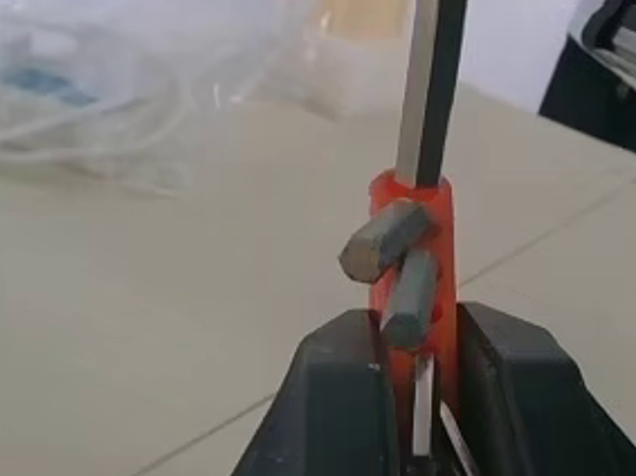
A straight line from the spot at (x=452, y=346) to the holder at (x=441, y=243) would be 1.1 centimetres long.
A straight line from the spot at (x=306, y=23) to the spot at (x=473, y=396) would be 62.6 centimetres long.
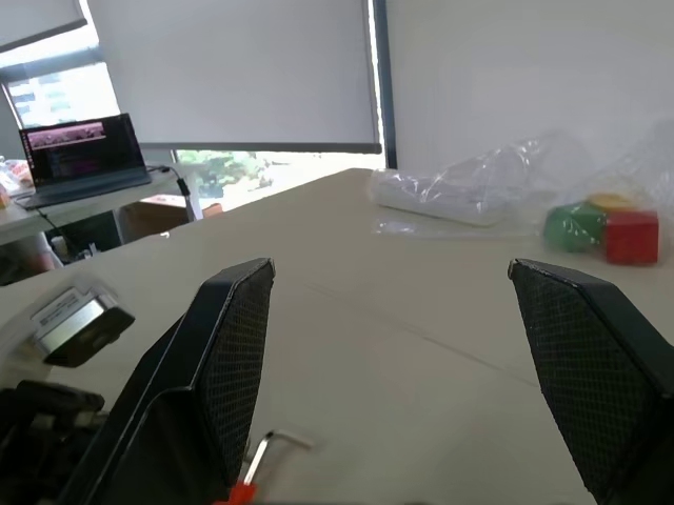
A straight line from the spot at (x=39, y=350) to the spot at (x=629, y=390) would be 19.9 centimetres long.
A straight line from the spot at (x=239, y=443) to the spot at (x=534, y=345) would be 6.5 centimetres long.
